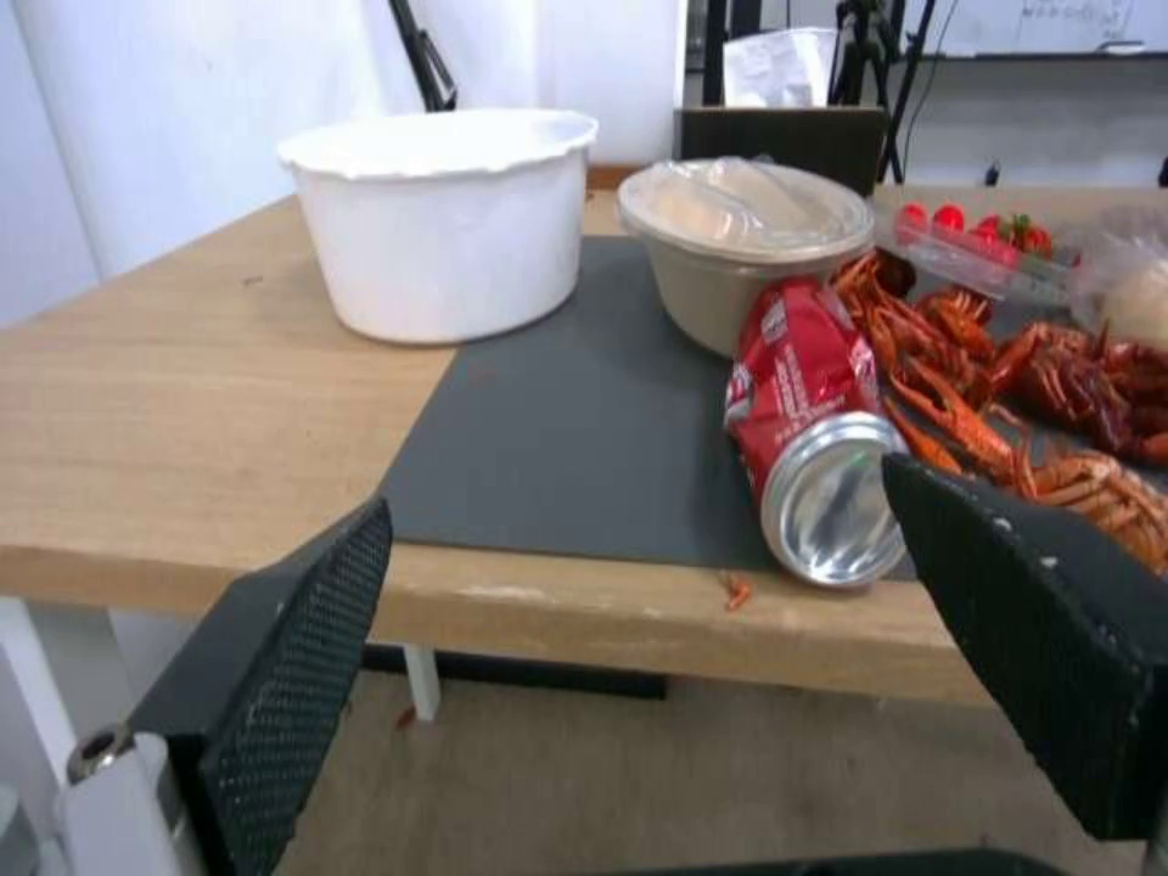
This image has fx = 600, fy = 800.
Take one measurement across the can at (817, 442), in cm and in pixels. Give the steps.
True span ≈ 12.8 cm
Edges: (764, 292), (868, 584)
Span in the image = sqrt((868 - 764)^2 + (584 - 292)^2) = 310 px
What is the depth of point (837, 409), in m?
0.202
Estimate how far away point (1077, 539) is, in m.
0.082
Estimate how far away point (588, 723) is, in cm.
108.1
